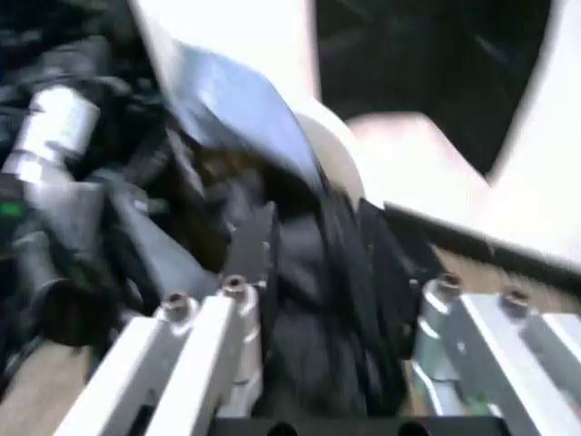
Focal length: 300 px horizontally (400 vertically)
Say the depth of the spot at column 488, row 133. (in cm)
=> 36.1
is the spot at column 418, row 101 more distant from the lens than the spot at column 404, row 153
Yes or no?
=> no
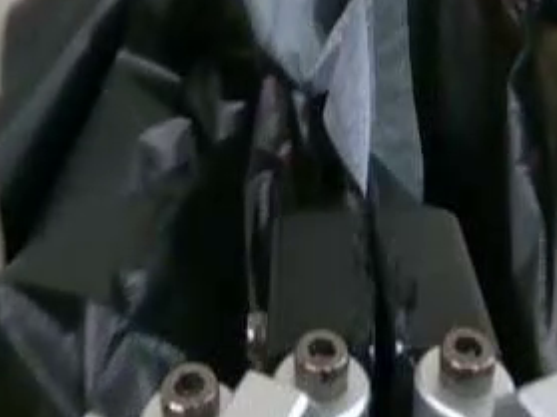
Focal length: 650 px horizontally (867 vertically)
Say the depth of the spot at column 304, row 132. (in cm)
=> 13.9
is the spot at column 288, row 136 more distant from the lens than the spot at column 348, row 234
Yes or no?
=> yes
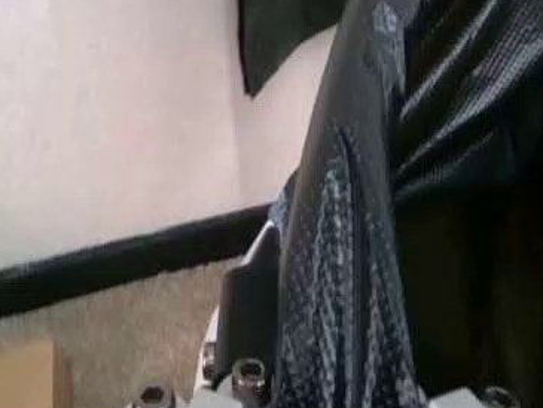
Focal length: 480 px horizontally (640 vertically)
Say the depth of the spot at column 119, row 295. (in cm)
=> 54.3
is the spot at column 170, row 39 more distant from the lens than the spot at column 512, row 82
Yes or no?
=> yes
